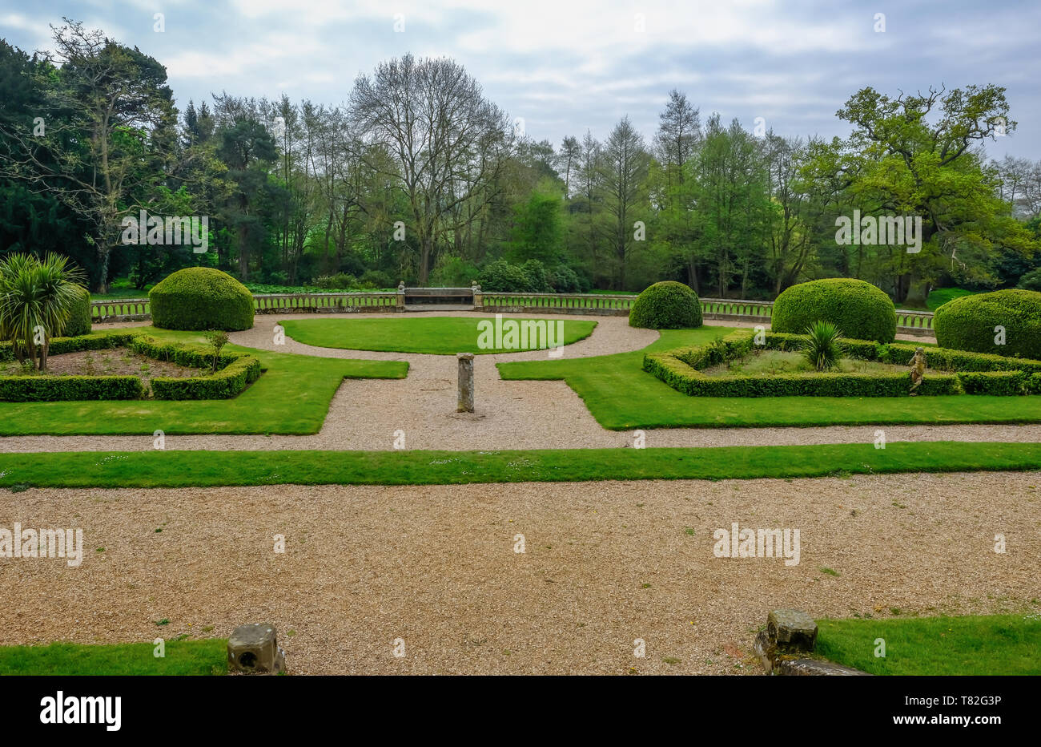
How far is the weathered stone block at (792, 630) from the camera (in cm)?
453.1
